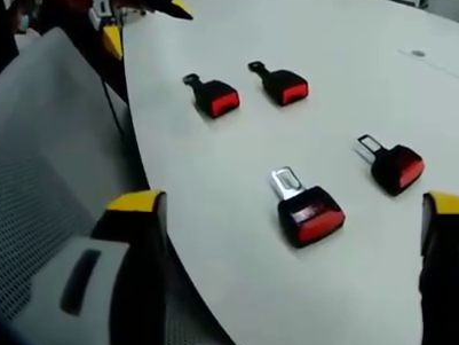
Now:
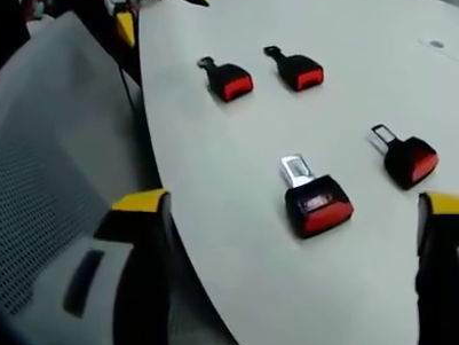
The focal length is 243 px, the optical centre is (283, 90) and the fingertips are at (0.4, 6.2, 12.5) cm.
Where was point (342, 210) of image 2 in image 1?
[335, 218]
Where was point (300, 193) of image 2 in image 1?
[292, 204]
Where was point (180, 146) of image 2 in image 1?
[169, 162]
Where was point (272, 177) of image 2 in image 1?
[263, 190]
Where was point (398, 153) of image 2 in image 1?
[385, 161]
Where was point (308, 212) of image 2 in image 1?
[301, 222]
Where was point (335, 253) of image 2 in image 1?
[328, 261]
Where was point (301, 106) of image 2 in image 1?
[287, 119]
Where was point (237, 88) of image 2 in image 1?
[224, 105]
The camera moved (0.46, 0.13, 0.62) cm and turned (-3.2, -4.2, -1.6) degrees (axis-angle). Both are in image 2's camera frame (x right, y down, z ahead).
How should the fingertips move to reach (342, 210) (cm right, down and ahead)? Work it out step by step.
Match in image 1: (335, 218)
Lens distortion: too large to triangulate
Depth ≈ 18.3 cm
Right of the camera ≈ 5.0 cm
Down from the camera ≈ 10.1 cm
From the fingertips = (right, down, depth) - fingertips = (5.0, 10.1, 18.3) - (0.4, 6.2, 12.5) = (4.6, 3.9, 5.8) cm
Between the fingers? no
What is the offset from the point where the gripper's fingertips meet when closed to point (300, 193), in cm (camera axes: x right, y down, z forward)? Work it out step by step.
Match in image 1: (292, 204)
Lens distortion: too large to triangulate
Depth ≈ 19.7 cm
Right of the camera ≈ 1.4 cm
Down from the camera ≈ 8.9 cm
From the fingertips = (right, down, depth) - fingertips = (1.4, 8.9, 19.7) - (0.4, 6.2, 12.5) = (1.0, 2.7, 7.2) cm
Between the fingers? no
